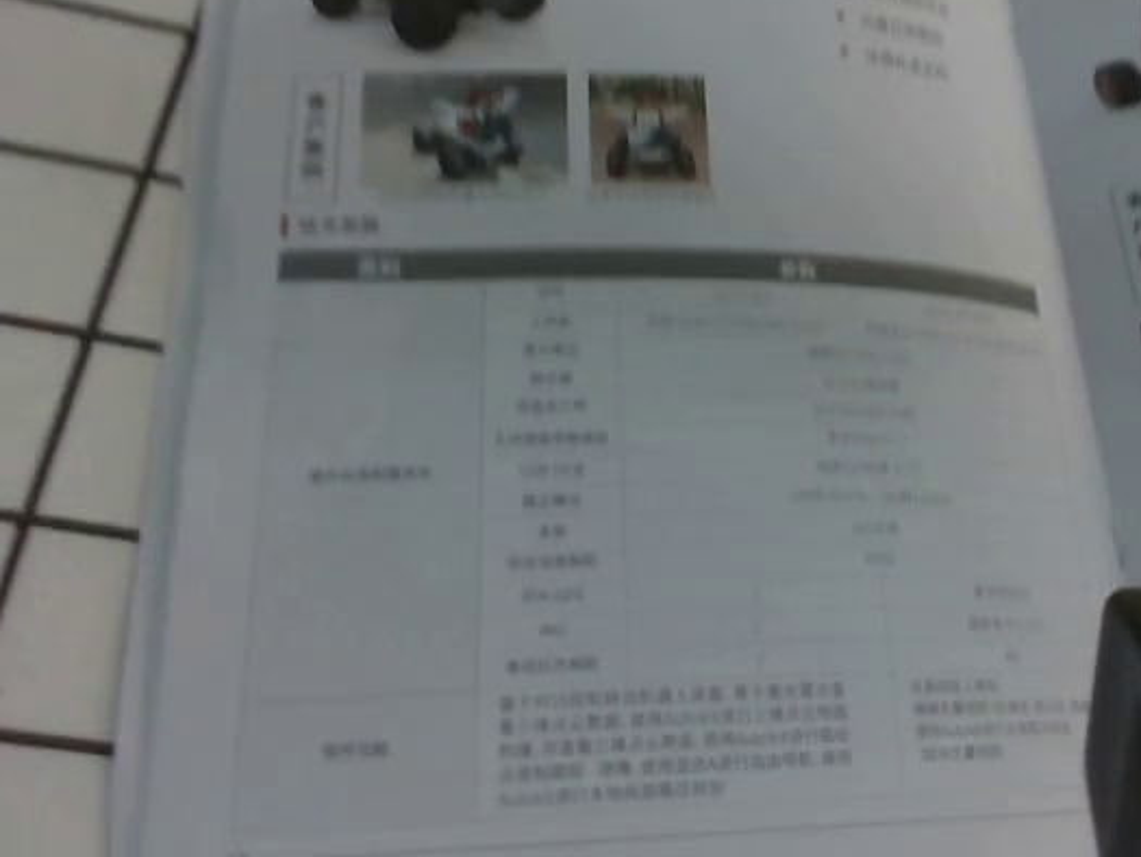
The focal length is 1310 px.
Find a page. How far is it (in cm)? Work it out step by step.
Location: (640, 503)
Edge pixels: (198, 334), (1072, 334)
Size in the image = 1072 - 198 = 874 px
True size ≈ 20.2 cm
Depth = focal length × true size / size in the image = 1310 × 20.2 / 874 = 30.3 cm
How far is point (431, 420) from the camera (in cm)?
28.0
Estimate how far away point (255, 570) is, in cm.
26.8
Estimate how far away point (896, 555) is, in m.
0.287
